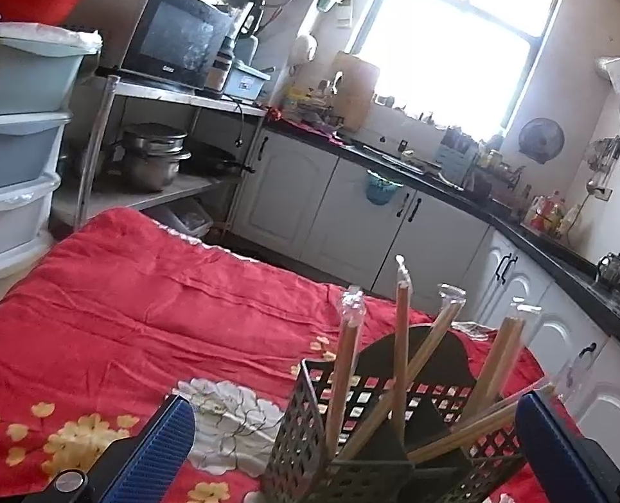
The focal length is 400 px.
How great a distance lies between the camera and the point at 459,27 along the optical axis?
220.4cm

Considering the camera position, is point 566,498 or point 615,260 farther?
point 615,260

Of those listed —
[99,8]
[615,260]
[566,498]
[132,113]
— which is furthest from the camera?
[132,113]

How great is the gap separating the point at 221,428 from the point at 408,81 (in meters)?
2.499

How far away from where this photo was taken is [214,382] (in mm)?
357

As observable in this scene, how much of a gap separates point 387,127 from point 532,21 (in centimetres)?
134.5

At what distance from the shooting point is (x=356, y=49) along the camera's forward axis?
2.362 m

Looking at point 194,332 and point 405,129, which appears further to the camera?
point 405,129

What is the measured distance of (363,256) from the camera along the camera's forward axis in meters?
2.037

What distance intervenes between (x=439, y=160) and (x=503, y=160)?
412 millimetres

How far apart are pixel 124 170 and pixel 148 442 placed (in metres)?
1.337

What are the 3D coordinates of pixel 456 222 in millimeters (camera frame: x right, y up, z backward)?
(724, 156, -1881)

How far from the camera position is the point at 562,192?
215.6cm

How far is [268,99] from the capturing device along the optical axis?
2162 mm

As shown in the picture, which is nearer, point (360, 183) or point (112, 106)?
point (112, 106)

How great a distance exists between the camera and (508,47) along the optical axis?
2161 mm

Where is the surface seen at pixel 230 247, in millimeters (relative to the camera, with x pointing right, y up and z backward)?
(-431, 27, -2140)

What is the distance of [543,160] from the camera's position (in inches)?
85.16

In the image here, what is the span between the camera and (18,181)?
69.8 cm

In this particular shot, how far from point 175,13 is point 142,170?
1.744 feet

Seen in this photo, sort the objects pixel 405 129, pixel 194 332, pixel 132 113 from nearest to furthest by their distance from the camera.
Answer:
pixel 194 332 → pixel 132 113 → pixel 405 129

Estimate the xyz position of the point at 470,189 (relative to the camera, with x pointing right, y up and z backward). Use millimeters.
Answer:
(955, 391, -2236)

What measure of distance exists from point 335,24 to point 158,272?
2297 mm
